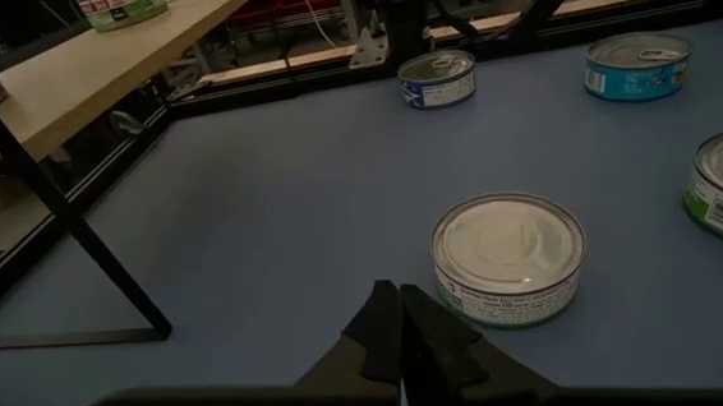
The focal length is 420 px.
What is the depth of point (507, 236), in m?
0.239
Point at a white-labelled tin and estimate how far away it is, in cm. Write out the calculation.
Location: (509, 240)
Endpoints: (434, 259), (583, 259)
Size in the image = 583 - 434 = 149 px
Real size ≈ 7.8 cm
Distance from the camera = focal length × real size / size in the image = 420 × 7.8 / 149 = 22.0 cm
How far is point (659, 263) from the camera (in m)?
0.241
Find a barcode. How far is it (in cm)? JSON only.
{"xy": [597, 78], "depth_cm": 38.8}
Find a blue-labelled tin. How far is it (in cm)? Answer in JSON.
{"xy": [636, 61], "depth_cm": 36.8}
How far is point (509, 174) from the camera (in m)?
0.338
